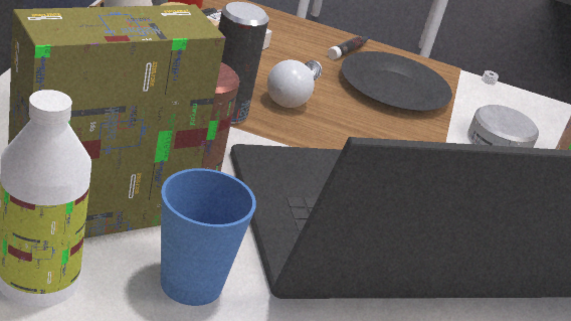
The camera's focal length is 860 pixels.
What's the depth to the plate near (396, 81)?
1.188 metres
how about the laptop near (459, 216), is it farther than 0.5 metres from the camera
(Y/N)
Y
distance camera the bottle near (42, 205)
0.652 metres
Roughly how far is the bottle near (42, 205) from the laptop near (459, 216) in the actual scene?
0.335 metres
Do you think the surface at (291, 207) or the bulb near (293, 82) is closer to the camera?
the surface at (291, 207)
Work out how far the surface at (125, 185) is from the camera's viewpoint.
0.777 metres
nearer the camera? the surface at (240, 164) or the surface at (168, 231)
the surface at (168, 231)
